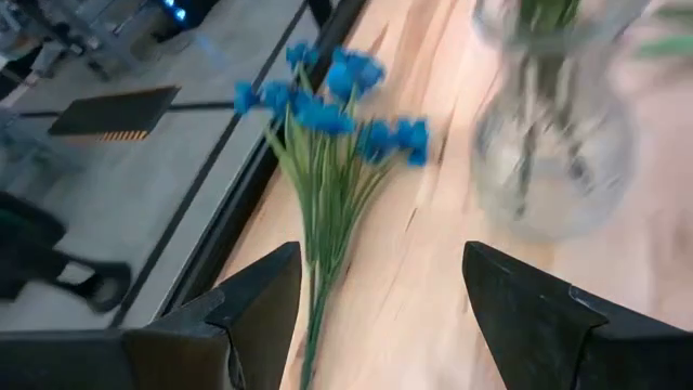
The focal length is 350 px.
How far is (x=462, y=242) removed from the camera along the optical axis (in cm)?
22.1

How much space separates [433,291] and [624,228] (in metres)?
0.109

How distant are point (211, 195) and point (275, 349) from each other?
1.789 metres

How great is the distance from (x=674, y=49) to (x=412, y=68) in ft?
0.611

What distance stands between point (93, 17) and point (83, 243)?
177.3cm

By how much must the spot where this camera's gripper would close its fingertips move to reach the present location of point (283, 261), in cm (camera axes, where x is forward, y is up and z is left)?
(-2.0, 0.3, 2.7)

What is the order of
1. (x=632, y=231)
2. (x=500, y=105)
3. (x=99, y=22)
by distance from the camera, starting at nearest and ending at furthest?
1. (x=500, y=105)
2. (x=632, y=231)
3. (x=99, y=22)

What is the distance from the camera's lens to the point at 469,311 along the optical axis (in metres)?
0.198

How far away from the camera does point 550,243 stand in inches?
7.92

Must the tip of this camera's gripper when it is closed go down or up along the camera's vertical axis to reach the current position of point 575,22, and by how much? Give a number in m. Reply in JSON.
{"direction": "up", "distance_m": 0.073}

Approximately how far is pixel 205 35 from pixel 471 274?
10.823ft

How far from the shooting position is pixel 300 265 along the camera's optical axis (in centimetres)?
10.3

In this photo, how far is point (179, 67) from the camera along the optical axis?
2708 mm

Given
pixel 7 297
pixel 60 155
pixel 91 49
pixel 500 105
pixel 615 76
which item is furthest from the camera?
pixel 91 49

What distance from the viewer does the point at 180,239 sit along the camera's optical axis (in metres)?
1.652

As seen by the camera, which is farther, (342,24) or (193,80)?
(193,80)

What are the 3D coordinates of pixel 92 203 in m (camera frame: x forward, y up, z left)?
(2.143, -0.028, 1.588)

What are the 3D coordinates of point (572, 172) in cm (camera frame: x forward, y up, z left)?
(16.5, 1.2, -10.5)

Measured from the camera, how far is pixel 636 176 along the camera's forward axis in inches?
7.95

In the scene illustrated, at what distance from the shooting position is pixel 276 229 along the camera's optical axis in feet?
0.936

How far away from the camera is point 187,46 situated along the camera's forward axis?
287.5 cm

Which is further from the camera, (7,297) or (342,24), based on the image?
(7,297)

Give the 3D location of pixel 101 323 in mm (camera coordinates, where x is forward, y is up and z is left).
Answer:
(1561, -561, 1119)

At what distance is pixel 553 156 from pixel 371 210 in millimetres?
131

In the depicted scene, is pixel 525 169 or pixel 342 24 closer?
pixel 525 169

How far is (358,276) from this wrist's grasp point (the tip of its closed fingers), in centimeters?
13.0

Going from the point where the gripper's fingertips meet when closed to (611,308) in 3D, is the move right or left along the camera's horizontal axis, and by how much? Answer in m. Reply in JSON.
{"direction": "right", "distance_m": 0.038}
